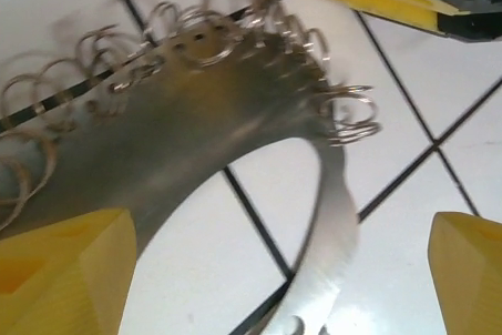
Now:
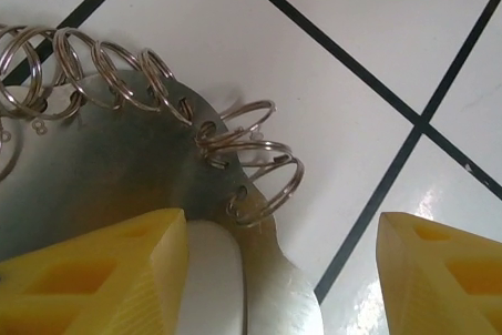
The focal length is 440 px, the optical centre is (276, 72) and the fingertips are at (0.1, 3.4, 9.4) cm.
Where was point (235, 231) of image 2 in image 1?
[321, 149]
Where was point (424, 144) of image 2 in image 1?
[434, 158]
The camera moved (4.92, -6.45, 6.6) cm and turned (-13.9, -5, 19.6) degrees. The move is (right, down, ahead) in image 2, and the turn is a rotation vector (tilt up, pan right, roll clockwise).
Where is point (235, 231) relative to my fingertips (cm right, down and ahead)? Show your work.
Same point in image 1: (321, 149)
Lens distortion: small
Without the rotation = (321, 149) rotated by (13.9, 5, -19.6) degrees = (364, 18)
Disparity in y = 18 - 231 = -213 px
Pixels from centre = 18 - 72 = -54 px
Depth = (focal length · move down - pixels from centre · move ahead) / disparity = (440 · (-6.45) - (-54) · 6.6) / (-213) = (-2838 - (-356.4)) / (-213) = -2481.6 / (-213) = 11.7 cm
Right of the camera = (x - centre x) · depth / focal length = (235 - 276) · 11.7 / 440 = -1.1 cm
Down from the camera = (y - centre y) · depth / focal length = (231 - 72) · 11.7 / 440 = 4.2 cm
Offset = (right, down, depth) - fingertips = (-1.1, 4.2, 11.7) - (0.1, 3.4, 9.4) = (-1.2, 0.8, 2.3) cm
Between the fingers? no
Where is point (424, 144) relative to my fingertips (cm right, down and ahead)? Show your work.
Same point in image 1: (434, 158)
Lens distortion: small
Without the rotation = (434, 158) rotated by (13.9, 5, -19.6) degrees = (480, -13)
Disparity in y = -13 - 144 = -157 px
Pixels from centre = -13 - 72 = -85 px
Depth = (focal length · move down - pixels from centre · move ahead) / disparity = (440 · (-6.45) - (-85) · 6.6) / (-157) = (-2838 - (-561)) / (-157) = -2277 / (-157) = 14.5 cm
Right of the camera = (x - centre x) · depth / focal length = (424 - 276) · 14.5 / 440 = 4.9 cm
Down from the camera = (y - centre y) · depth / focal length = (144 - 72) · 14.5 / 440 = 2.4 cm
Offset = (right, down, depth) - fingertips = (4.9, 2.4, 14.5) - (0.1, 3.4, 9.4) = (4.8, -1.0, 5.1) cm
Between the fingers? no
